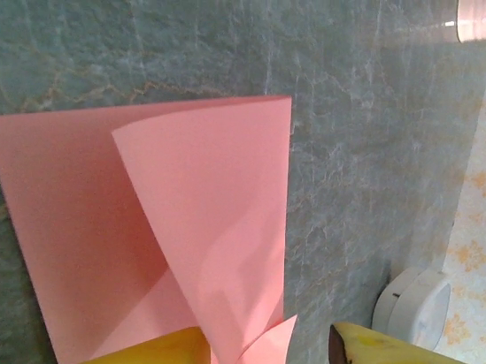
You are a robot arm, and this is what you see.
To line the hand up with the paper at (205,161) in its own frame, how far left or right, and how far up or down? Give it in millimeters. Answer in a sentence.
It's 22 mm to the left and 37 mm up.
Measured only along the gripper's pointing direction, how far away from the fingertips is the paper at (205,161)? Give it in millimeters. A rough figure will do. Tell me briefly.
Around 44 mm to go.
